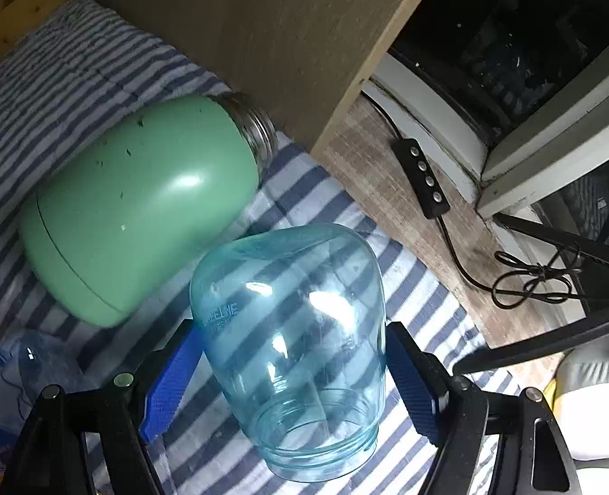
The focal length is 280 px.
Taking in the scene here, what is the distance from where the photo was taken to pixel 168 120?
3.82 inches

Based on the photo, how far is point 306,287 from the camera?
3.49 inches

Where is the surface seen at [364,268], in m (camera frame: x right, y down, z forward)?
(0.021, 0.007, 0.096)

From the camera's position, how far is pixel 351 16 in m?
0.103

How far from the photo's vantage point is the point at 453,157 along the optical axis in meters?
0.232

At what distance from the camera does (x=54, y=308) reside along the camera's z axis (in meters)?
0.116

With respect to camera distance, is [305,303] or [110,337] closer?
[305,303]

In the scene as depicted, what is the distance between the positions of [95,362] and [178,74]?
0.213 m

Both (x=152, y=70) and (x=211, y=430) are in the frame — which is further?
(x=152, y=70)

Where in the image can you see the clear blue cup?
[294,339]

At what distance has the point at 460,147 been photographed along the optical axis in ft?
0.744

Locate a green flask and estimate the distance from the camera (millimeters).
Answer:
(140,212), 90 millimeters

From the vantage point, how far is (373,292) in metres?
0.098

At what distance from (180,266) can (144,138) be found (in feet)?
0.193

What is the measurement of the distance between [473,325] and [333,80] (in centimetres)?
18.5

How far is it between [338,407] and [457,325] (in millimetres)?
121

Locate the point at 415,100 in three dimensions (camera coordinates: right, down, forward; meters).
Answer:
(0.109, -0.142, 0.229)

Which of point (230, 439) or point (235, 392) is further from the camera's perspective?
point (230, 439)

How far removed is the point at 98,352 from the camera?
0.118 metres
